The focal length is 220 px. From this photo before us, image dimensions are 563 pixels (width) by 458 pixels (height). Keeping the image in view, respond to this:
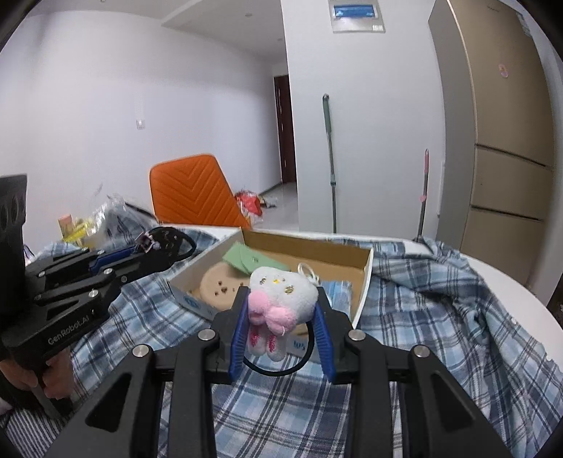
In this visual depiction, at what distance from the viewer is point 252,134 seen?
322.7cm

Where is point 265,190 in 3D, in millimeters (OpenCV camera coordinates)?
(-274, -660, 3806)

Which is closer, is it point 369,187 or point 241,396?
point 241,396

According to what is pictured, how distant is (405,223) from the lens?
1.257 metres

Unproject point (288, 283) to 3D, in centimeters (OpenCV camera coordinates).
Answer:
(0.4, 2.8, 11.1)

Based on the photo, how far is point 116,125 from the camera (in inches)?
49.61

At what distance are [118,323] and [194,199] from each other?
0.780m

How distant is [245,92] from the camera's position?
9.489ft

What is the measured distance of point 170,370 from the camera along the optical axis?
2.29 inches

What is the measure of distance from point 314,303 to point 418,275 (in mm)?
242

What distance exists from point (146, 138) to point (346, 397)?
83.54 inches

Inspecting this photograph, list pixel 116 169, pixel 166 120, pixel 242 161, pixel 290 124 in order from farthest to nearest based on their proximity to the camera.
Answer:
pixel 290 124 > pixel 242 161 > pixel 166 120 > pixel 116 169

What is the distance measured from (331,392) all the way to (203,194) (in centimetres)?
95.6

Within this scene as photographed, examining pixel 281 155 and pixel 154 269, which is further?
pixel 281 155

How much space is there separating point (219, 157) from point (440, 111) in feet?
7.841

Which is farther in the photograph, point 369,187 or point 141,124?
point 141,124

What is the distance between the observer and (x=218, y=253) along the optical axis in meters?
0.360

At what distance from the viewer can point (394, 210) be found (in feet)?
4.136

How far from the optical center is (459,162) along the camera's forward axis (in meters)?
0.775

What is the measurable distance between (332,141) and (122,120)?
1.634 meters

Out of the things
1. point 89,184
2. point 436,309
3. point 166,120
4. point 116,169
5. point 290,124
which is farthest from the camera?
point 290,124

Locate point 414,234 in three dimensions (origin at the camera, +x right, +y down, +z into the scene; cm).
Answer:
(85.5, 2.8, 125.5)

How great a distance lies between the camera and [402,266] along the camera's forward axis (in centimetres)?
28.9
